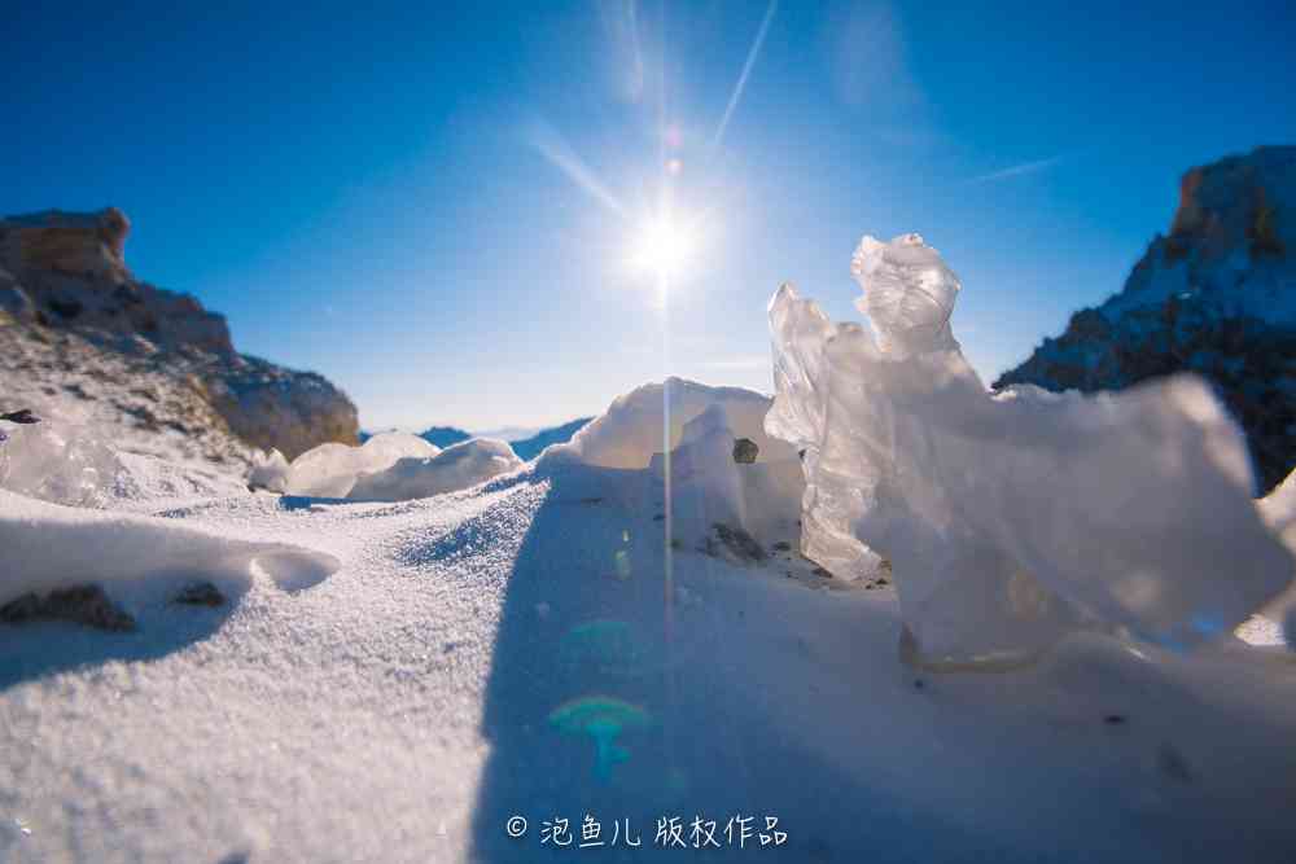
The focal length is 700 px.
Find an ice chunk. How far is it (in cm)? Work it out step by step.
Pixel: (661, 417)
Edges: (544, 454), (767, 409)
Size in the image = √((767 − 544)² + (454 − 409)²) = 227 px
True size ≈ 24.0 cm
Depth = focal length × true size ÷ size in the image = 700 × 24.0 ÷ 227 = 74.0 cm
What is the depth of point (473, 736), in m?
0.401
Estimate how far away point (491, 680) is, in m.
0.429
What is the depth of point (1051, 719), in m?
0.410
